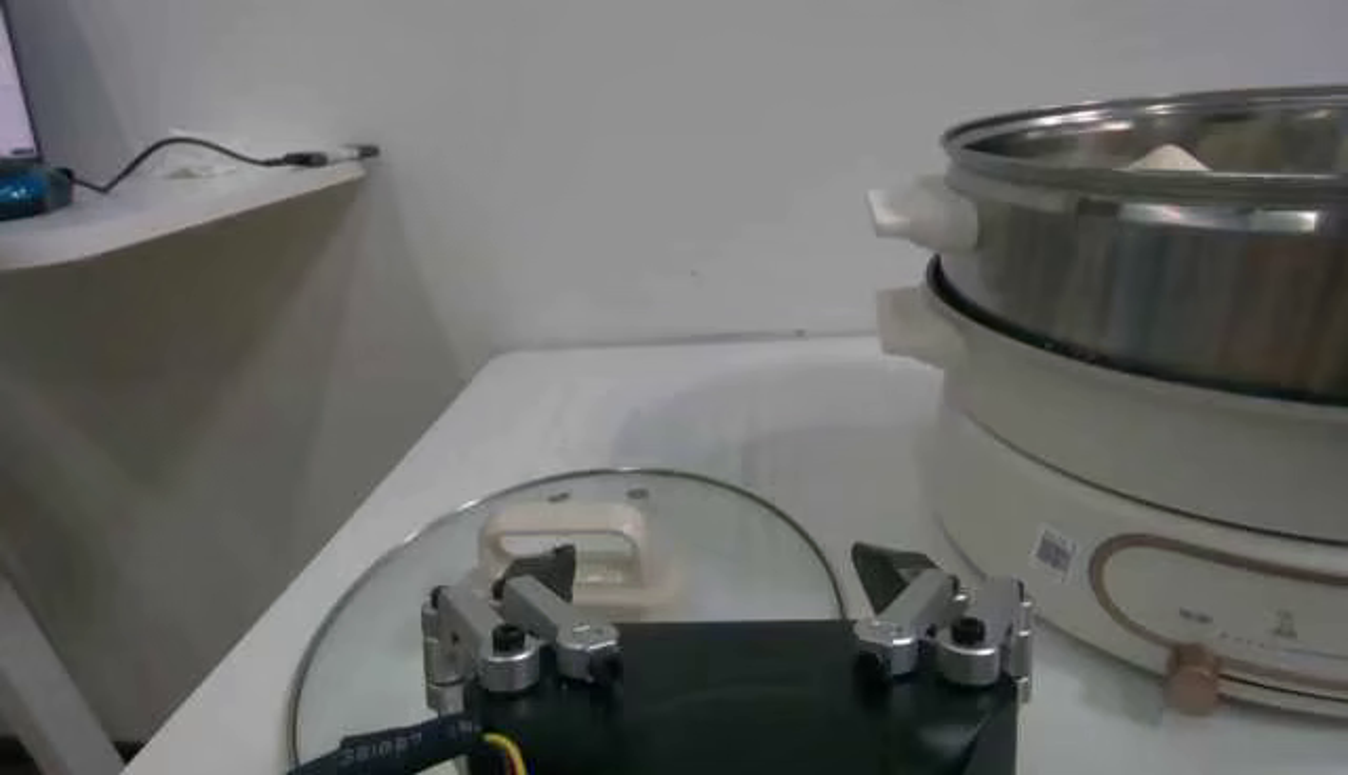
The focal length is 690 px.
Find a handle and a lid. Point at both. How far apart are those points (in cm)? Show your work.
Handle: at (923, 213), depth ≈ 32.1 cm
Lid: at (653, 559), depth ≈ 36.1 cm
Difference in the image plane ≈ 21.2 cm
Depth difference = 36.1 - 32.1 = 4.0 cm
Straight-line distance = sqrt(difference in the image plane^2 + depth difference^2) = sqrt(21.2^2 + 4.0^2) = 21.6 cm
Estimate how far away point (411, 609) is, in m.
0.40
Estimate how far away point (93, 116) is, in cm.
68.8
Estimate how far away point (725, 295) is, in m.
0.70
